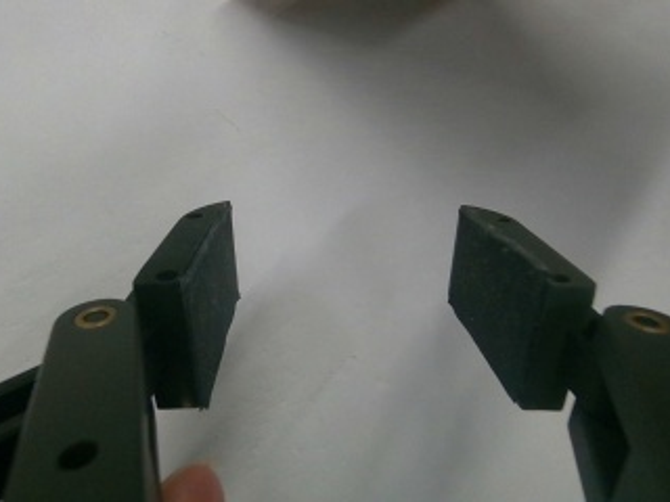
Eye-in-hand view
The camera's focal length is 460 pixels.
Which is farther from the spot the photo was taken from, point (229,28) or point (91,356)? point (229,28)
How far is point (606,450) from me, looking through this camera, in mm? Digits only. 66
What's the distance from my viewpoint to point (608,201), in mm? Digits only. 168
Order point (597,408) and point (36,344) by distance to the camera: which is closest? point (597,408)
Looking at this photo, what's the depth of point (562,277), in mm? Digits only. 76
